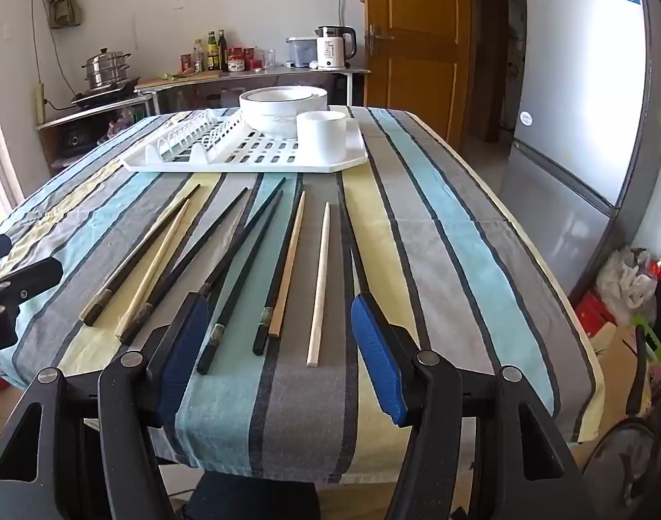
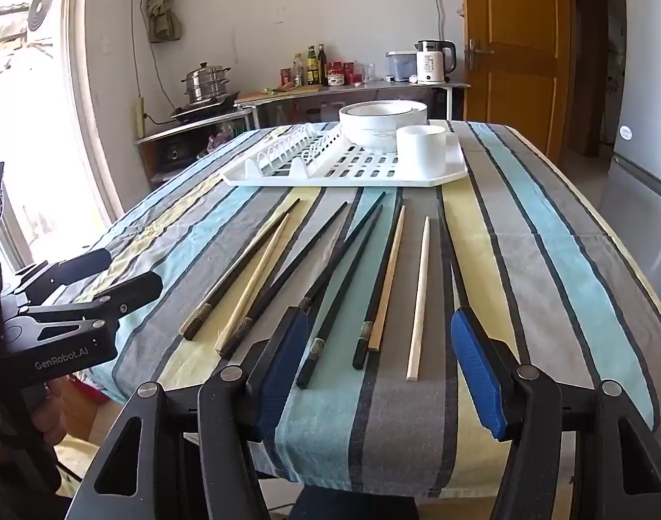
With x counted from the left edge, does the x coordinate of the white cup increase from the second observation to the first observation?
No.

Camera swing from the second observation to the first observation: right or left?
Right.

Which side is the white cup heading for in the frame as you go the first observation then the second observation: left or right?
Right.

